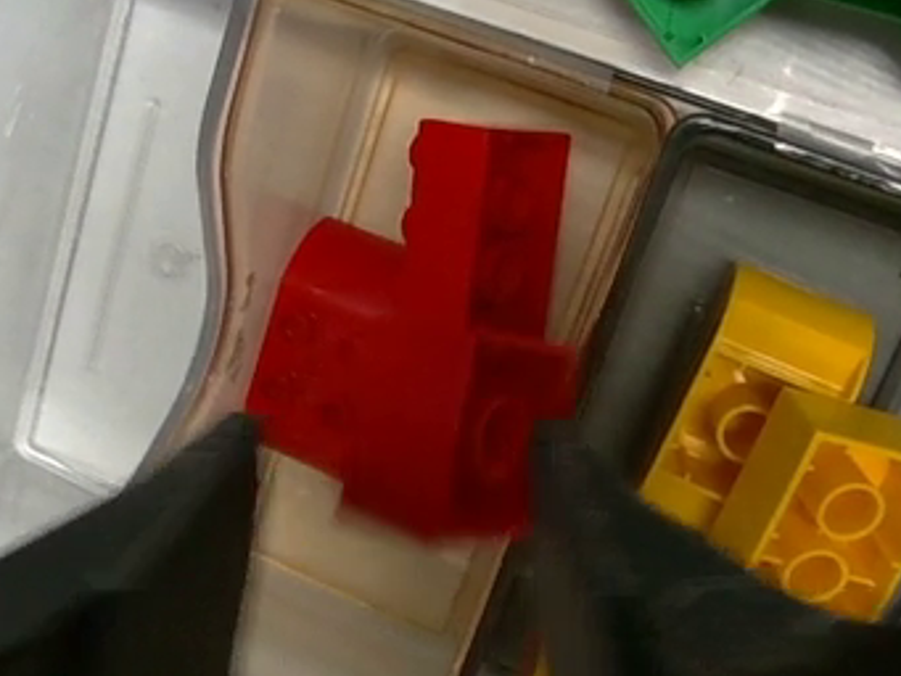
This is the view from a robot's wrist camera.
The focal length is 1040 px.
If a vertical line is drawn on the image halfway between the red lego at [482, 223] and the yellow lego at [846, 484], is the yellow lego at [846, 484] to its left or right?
right
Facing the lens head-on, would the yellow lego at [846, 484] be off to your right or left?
left
